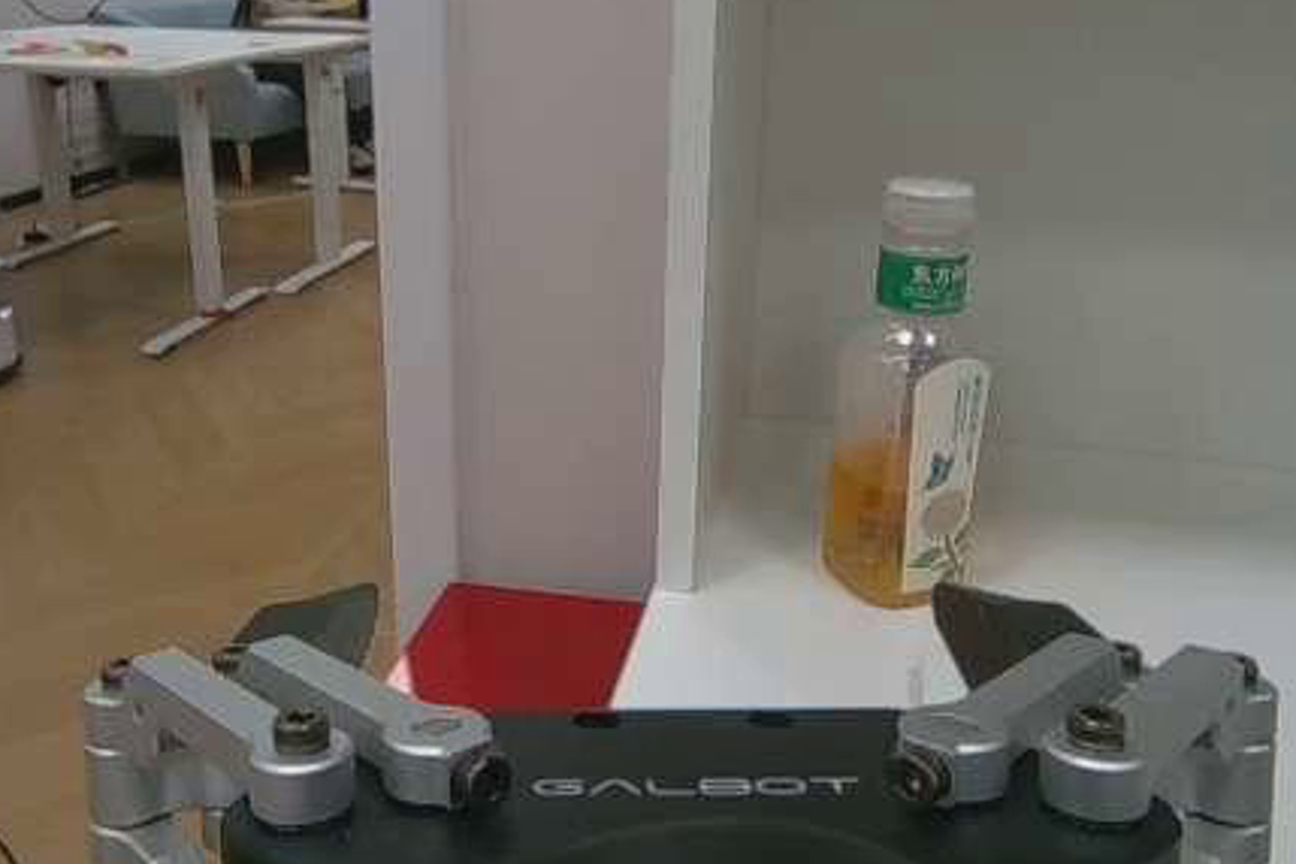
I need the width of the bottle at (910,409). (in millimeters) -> Around 66 mm across.
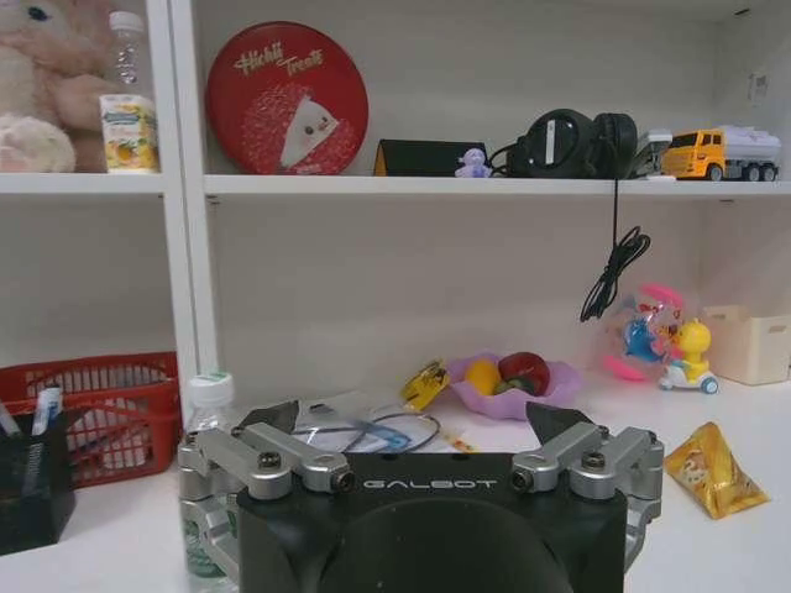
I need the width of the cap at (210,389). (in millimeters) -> Around 29 mm across.
